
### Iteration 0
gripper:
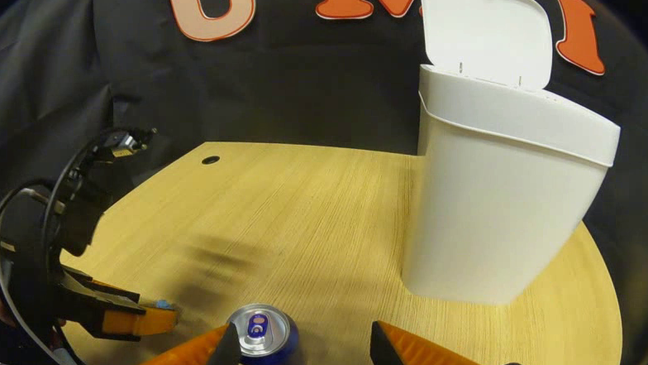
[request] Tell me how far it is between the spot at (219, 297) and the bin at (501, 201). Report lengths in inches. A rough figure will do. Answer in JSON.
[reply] {"value_in": 14}

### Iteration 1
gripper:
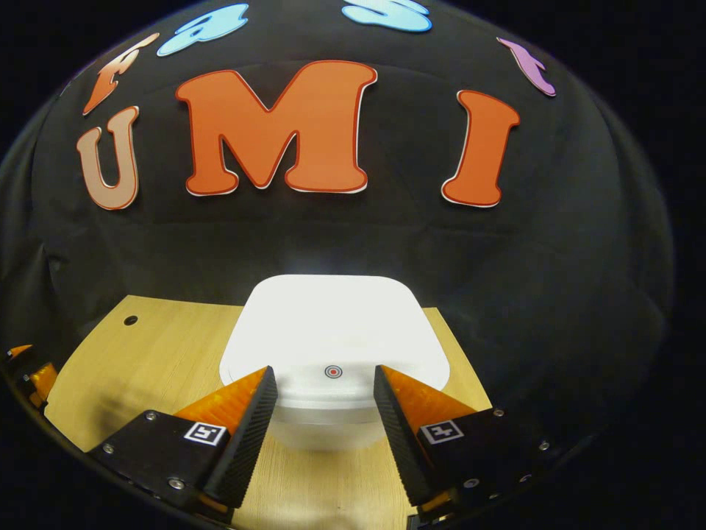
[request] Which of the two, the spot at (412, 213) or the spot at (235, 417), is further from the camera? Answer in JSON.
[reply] {"value": "spot at (412, 213)"}
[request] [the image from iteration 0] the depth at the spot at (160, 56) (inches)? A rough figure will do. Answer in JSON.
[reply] {"value_in": 21}
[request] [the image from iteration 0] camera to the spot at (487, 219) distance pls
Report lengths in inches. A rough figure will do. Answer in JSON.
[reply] {"value_in": 8}
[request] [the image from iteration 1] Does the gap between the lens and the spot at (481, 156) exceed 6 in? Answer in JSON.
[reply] {"value": true}
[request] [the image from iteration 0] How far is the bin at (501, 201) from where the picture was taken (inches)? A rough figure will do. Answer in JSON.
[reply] {"value_in": 7}
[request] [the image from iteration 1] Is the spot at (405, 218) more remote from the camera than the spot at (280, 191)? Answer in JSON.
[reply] {"value": true}
